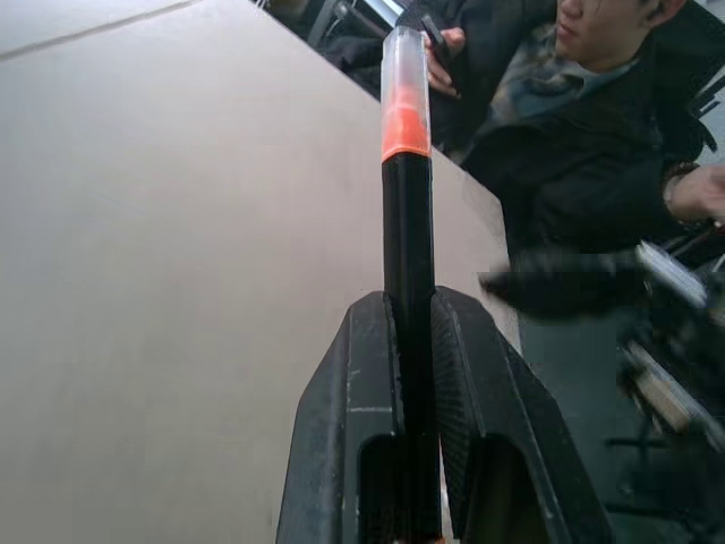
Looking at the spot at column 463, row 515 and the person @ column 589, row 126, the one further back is the person @ column 589, row 126.
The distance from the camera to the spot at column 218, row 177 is two hundred sixty-nine millimetres.
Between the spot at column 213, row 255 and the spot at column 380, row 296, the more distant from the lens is the spot at column 213, row 255.
